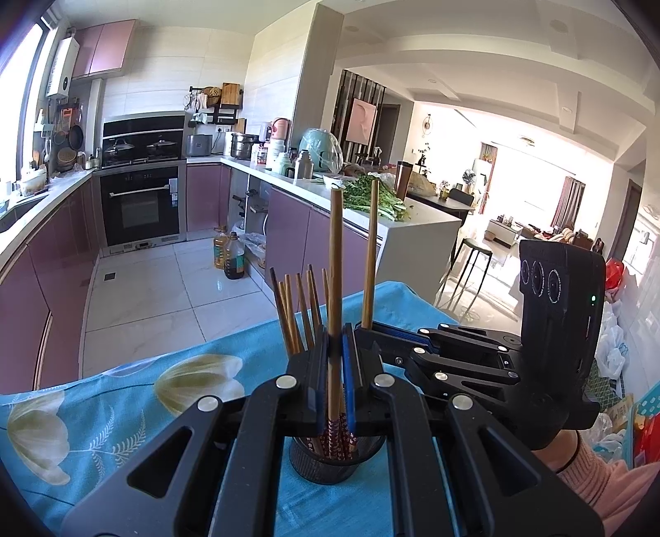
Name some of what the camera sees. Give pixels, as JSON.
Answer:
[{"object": "round black wire-mesh holder", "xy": [330, 467]}]

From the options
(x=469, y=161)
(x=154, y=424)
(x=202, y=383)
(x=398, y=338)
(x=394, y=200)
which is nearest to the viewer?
(x=398, y=338)

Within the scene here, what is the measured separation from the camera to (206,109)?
2.061m

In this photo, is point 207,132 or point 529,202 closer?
point 207,132

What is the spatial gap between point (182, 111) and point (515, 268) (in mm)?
5100

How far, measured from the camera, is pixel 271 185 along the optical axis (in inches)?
57.36

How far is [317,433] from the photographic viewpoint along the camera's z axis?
0.068 meters

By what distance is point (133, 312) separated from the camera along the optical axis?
1241 millimetres

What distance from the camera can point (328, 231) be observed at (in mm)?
1044

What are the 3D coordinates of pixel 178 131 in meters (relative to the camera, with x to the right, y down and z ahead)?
(-1.499, -1.330, 1.889)

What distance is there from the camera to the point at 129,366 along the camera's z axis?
0.254 metres

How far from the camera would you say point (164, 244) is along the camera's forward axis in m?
2.021

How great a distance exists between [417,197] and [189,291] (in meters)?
2.003

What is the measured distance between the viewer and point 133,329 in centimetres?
113.8

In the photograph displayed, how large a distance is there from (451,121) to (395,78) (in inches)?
76.25

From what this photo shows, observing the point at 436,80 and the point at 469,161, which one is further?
the point at 469,161

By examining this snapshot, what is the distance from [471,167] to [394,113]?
2.402 meters

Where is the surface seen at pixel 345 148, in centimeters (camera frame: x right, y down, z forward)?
(19.7, -183.0, 360.5)
